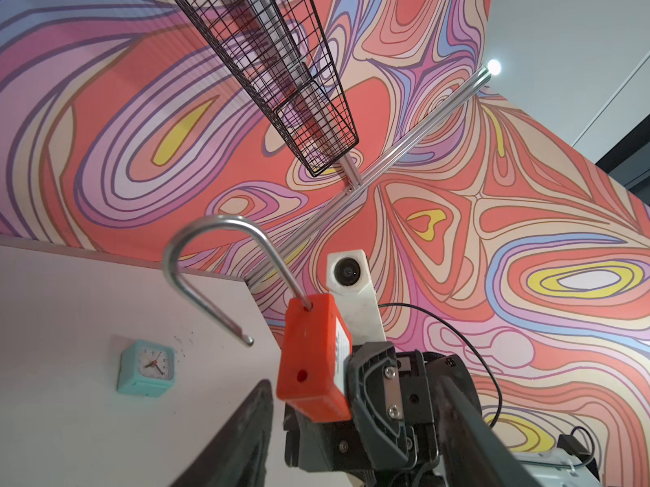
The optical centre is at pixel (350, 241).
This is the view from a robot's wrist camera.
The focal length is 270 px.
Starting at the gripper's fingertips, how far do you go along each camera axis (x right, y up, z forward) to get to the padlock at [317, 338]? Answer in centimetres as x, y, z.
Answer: [-1.4, 1.4, 1.5]
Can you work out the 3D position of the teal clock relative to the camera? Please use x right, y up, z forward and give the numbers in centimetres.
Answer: [-27.9, -17.3, 36.7]
